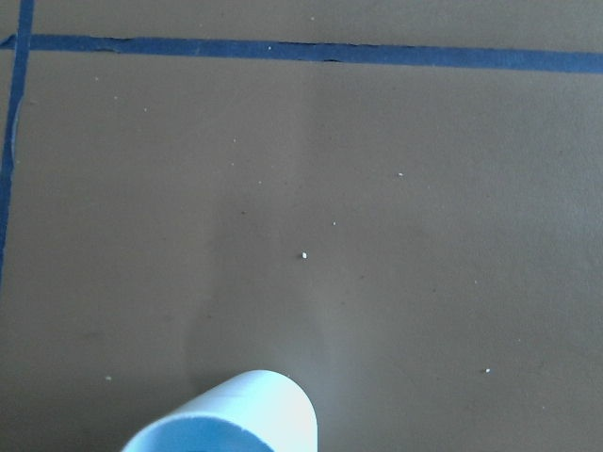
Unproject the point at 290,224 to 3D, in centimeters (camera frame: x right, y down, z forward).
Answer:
(-0.7, 0.0, 23.5)

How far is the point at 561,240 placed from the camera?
0.213 meters

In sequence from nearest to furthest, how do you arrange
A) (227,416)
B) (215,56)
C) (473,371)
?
(227,416) < (473,371) < (215,56)

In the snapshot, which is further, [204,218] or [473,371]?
[204,218]

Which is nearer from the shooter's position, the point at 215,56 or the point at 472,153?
the point at 472,153

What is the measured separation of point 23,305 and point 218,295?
124 millimetres

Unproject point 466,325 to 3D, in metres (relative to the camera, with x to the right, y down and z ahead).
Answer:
(0.083, 0.051, 0.220)

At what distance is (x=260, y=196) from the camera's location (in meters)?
0.238

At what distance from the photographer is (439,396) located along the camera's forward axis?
22.2 centimetres

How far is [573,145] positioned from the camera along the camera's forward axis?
0.697 ft

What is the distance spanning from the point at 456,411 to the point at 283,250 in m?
0.120

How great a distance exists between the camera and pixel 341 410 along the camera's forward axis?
230 millimetres

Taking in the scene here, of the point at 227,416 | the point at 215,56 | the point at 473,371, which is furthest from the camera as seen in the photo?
the point at 215,56

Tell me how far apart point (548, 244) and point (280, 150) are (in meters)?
0.144

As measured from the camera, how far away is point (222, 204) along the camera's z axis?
24.2 centimetres

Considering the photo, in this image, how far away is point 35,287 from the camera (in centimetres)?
26.1

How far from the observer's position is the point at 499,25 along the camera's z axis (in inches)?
8.60

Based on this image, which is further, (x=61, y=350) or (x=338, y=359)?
(x=61, y=350)

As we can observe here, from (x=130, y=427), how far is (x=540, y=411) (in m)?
0.220

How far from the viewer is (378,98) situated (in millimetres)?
228

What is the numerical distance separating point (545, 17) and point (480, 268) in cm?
12.9

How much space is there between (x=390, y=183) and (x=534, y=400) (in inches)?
5.08

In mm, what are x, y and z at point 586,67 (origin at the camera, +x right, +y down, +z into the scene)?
(138, -77, 212)
